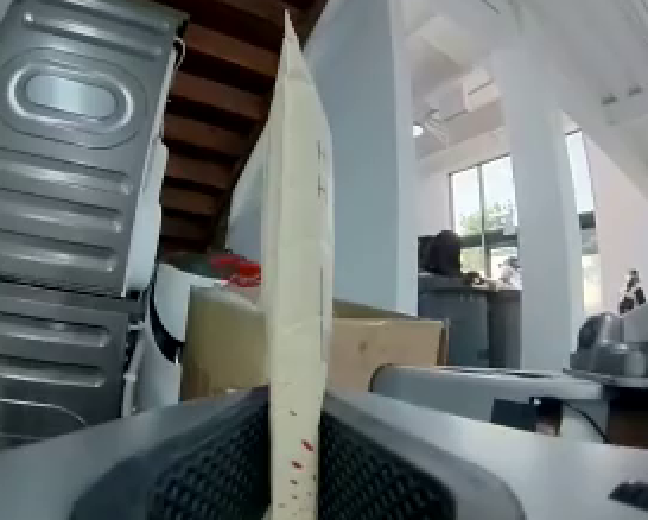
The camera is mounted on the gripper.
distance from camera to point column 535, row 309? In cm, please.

About 160.4 centimeters.

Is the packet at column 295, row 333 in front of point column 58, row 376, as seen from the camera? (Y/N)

Y

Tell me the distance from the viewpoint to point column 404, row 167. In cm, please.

Its depth is about 127.3 centimeters.

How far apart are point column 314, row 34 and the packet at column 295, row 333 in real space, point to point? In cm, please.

Estimated: 203.0 centimeters.

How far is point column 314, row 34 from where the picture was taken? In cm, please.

170.4 centimeters or so.

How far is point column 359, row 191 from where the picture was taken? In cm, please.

The camera is 142.5 centimeters from point column 359, row 191.

